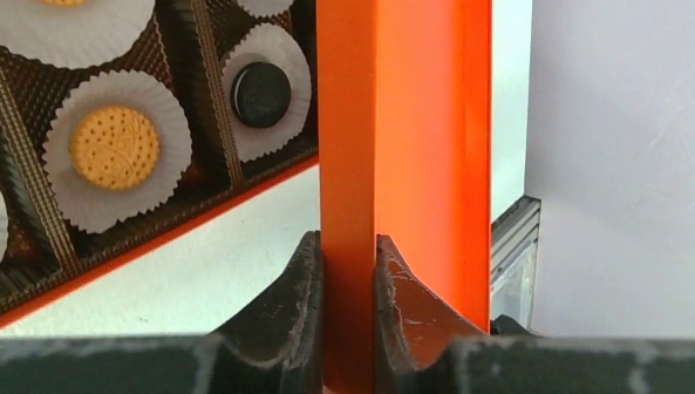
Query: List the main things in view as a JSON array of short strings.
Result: ["round golden biscuit", "dark sandwich cookie", "white paper cups", "brown divided tray", "orange box lid", "black gripper fingers", "white surface"]
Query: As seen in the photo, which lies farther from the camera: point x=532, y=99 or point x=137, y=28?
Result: point x=532, y=99
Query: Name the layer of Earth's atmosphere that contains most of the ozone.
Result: The stratosphere
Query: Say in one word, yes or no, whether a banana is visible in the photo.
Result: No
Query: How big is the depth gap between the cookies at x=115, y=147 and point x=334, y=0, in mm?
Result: 178 millimeters
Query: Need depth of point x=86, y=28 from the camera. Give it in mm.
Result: 258 millimeters
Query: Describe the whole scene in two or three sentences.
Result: A black gripper is at the edge of a bright orange lid-like object, which stands out in the middle of the view. To the left, a brown divided tray with an orange rim holds small round cookies in white paper cups. The tray rests on a pale surface, with a plain light grey area on the right.
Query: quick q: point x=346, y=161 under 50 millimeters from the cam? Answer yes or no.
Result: no
